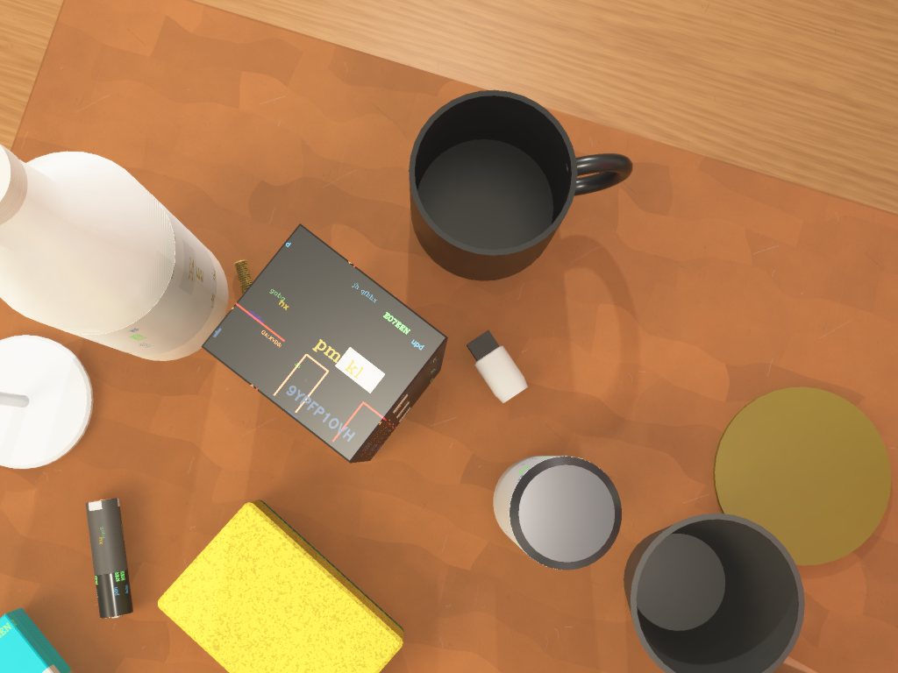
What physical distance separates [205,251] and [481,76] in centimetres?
92.1

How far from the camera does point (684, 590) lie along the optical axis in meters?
0.674

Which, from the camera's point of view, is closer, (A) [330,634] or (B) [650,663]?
(A) [330,634]

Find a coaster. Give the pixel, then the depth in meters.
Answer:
(804,472), 0.683 meters

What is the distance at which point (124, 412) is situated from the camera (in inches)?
26.82

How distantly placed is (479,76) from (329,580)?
3.239 ft

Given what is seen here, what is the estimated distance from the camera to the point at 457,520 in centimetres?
67.9

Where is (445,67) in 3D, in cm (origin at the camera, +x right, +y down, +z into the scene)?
(-0.4, -34.3, 150.0)

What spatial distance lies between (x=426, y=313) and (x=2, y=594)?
291 millimetres

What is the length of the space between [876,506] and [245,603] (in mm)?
364

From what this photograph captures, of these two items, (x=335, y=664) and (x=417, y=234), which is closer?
(x=335, y=664)

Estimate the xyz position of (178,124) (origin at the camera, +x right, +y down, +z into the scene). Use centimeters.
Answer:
(-16.1, -12.6, 69.9)

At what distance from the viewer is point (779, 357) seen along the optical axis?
2.275 ft

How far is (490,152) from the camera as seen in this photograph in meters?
0.698

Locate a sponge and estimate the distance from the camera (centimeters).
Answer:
(277,604), 63.2 centimeters

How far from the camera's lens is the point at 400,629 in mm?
659

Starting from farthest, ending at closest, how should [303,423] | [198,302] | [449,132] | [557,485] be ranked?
[449,132] → [198,302] → [557,485] → [303,423]

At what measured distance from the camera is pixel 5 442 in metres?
0.670

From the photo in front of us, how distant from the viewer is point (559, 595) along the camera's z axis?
67.7cm
